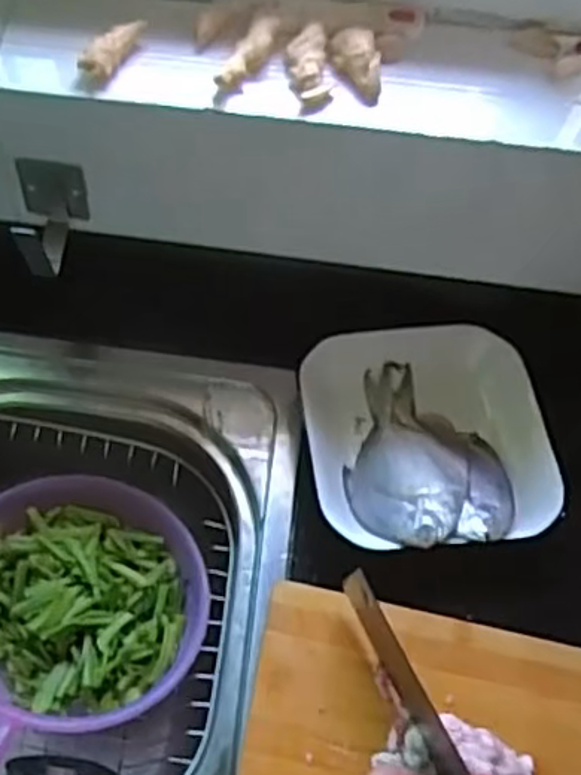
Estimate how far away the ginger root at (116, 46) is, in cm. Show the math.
Edges: (141, 19), (91, 78)
Real size ≈ 5.2 cm
Size in the image = sqrt((141 - 91)^2 + (78 - 19)^2) = 77 px
Focal length ≈ 870 px
Distance = focal length * real size / size in the image = 870 * 5.2 / 77 = 58.8 cm
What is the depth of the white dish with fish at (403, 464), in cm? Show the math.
Edges: (306, 436), (549, 436)
Real size ≈ 18.6 cm
Size in the image = 549 - 306 = 243 px
Distance = focal length * real size / size in the image = 870 * 18.6 / 243 = 66.6 cm
